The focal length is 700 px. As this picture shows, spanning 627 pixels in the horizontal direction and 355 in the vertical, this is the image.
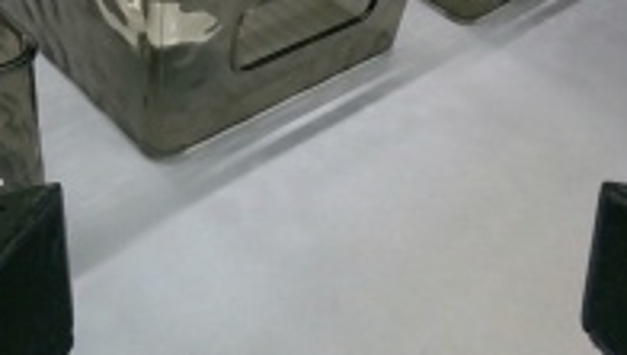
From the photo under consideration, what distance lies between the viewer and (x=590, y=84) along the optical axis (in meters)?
0.37

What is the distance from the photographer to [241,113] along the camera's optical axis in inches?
11.49

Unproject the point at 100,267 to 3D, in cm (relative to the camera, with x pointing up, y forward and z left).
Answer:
(-3.1, 23.6, 7.4)

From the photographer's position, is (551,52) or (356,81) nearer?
(356,81)

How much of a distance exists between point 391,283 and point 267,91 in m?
0.10

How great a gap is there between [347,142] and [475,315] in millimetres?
93

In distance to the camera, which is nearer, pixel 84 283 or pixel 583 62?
pixel 84 283

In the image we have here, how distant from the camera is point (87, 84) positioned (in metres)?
0.28

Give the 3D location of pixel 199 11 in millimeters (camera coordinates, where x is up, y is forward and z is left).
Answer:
(57, 234, 39)

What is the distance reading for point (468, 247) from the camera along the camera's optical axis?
273mm

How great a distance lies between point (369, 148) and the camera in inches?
11.90

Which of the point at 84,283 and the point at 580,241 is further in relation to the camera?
the point at 580,241

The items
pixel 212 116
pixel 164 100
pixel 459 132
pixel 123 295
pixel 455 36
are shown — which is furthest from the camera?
pixel 455 36

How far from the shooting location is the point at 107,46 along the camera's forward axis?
0.26 meters

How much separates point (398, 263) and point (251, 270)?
55 mm

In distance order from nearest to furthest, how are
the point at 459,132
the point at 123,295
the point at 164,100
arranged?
the point at 123,295 → the point at 164,100 → the point at 459,132

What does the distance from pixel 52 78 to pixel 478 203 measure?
0.19 meters

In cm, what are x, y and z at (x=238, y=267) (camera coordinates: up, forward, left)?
(-3.2, 24.7, 2.7)

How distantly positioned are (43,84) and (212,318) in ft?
0.45

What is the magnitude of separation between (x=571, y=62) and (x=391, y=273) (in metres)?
0.19

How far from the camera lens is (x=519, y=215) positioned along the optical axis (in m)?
0.29

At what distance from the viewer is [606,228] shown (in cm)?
9.5

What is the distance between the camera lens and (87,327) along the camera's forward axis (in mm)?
219
